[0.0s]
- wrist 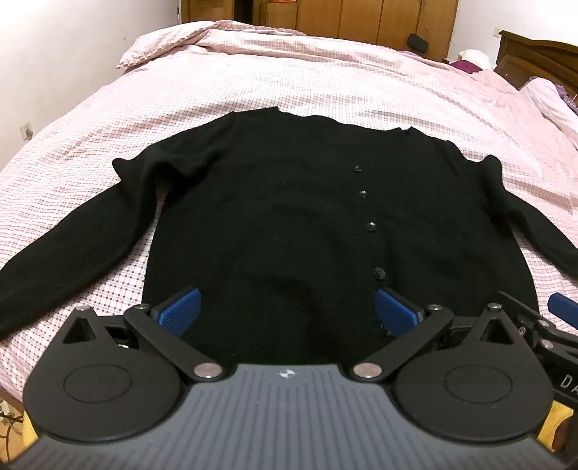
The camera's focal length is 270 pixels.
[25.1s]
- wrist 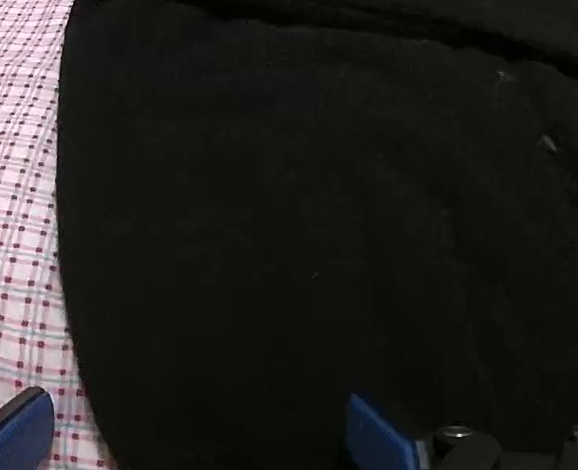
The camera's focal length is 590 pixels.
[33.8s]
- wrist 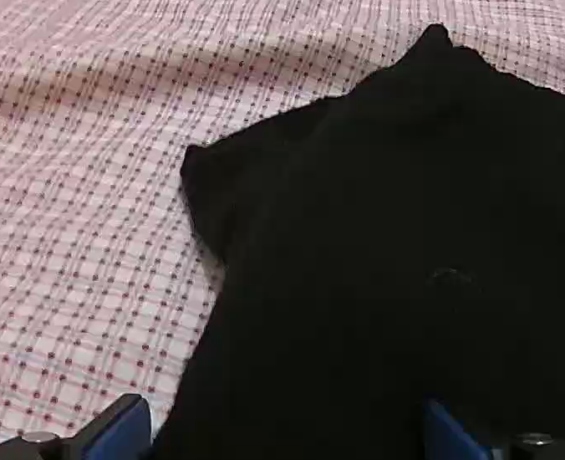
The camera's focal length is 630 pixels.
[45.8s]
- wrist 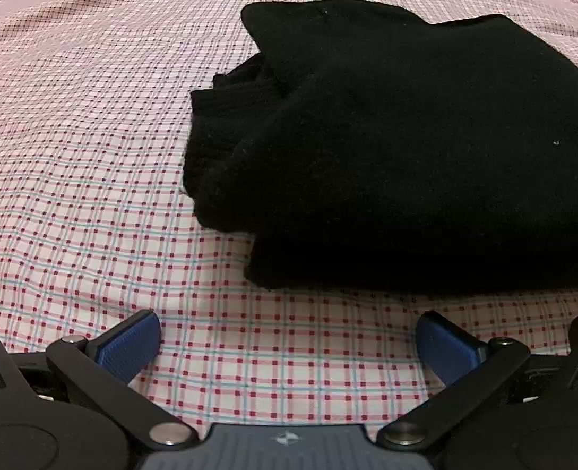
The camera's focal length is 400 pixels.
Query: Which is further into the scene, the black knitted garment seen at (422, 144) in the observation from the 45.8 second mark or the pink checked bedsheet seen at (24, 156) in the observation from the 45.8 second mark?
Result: the pink checked bedsheet
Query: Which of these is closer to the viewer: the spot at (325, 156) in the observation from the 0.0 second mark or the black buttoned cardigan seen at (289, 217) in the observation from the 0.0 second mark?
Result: the black buttoned cardigan seen at (289, 217) in the observation from the 0.0 second mark
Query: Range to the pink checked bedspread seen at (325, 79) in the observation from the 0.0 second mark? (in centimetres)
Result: 63.1 centimeters
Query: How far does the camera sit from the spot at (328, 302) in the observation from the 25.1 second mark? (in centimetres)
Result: 17.5 centimeters
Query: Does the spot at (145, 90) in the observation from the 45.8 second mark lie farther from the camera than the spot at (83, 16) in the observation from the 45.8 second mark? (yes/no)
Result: no
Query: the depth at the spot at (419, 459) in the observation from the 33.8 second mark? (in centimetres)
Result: 13.2 centimeters
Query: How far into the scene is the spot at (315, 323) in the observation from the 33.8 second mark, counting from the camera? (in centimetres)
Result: 14.8 centimeters
